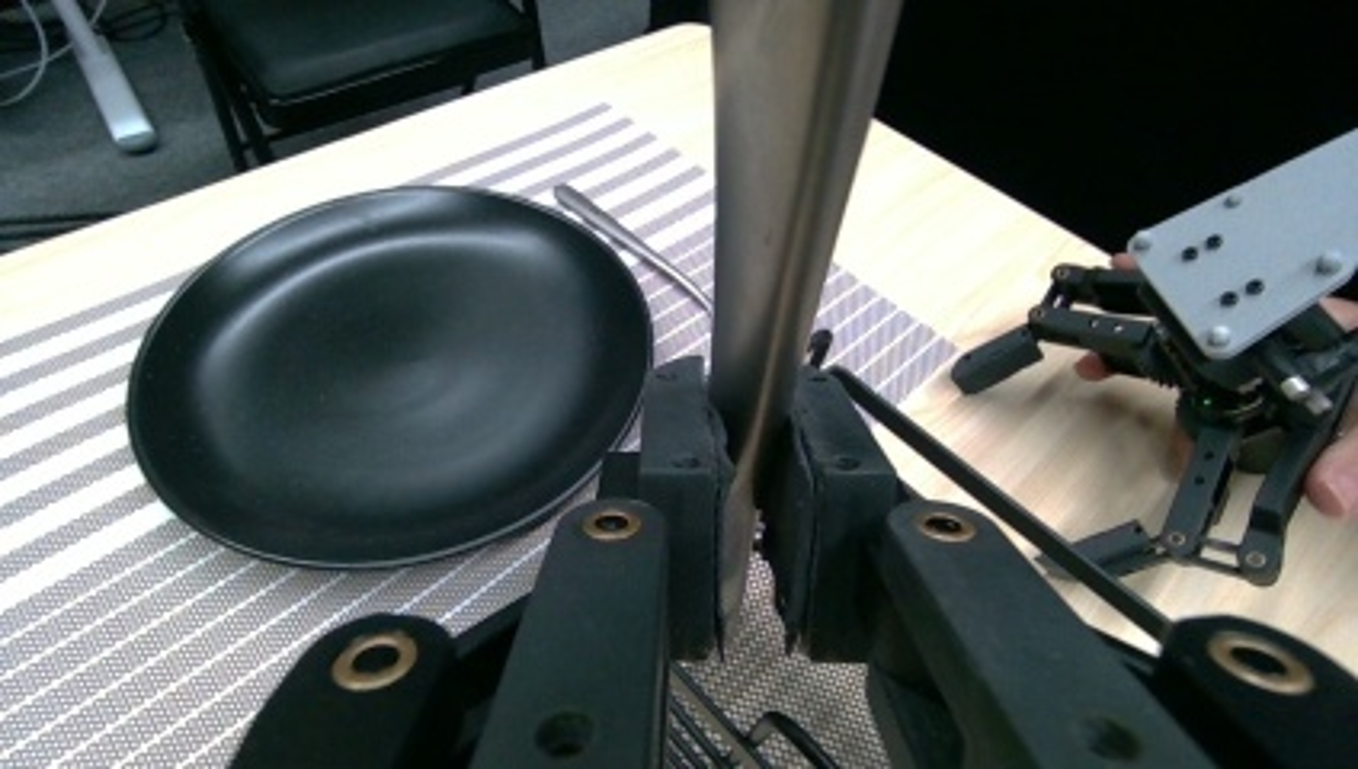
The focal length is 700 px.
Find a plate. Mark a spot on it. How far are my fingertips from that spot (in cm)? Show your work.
Where the fingertips would meet: pixel (738, 431), depth ≈ 11.4 cm
Plate: pixel (385, 354), depth ≈ 31.2 cm
Ahead = object depth − fingertip depth = 31.2 − 11.4 = 19.8 cm
Right of the fingertips ≈ -14.2 cm
Down from the fingertips ≈ -2.1 cm
Total distance = √(ahead² + right² + down²) = √(19.8² + (-14.2)² + (-2.1)²) = 24.5 cm
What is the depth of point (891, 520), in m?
0.072
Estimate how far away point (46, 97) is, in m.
1.449
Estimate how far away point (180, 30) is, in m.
1.655
